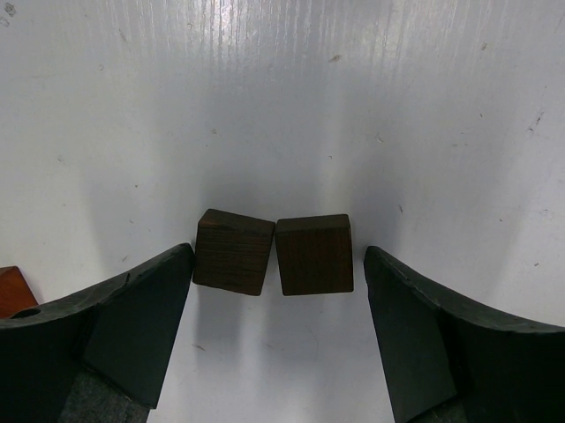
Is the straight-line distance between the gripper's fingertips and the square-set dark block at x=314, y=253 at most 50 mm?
Yes.
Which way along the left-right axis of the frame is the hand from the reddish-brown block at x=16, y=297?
Right.
